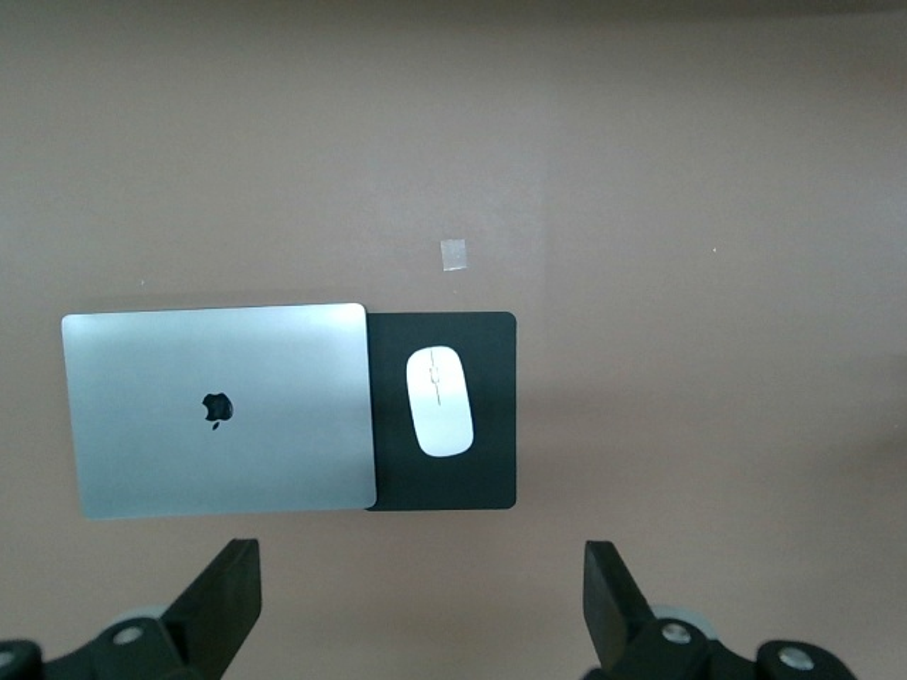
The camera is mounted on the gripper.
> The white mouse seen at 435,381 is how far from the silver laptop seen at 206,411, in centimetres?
About 23.3 cm, straight-line.
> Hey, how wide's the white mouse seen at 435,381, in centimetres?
I'd say 5.5 cm.
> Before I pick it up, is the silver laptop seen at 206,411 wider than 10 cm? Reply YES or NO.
YES
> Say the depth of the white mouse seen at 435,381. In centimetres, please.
Approximately 54.4 cm.
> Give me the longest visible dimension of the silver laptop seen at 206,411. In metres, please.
around 0.299 m
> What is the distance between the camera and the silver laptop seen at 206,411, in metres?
It's 0.549 m away.
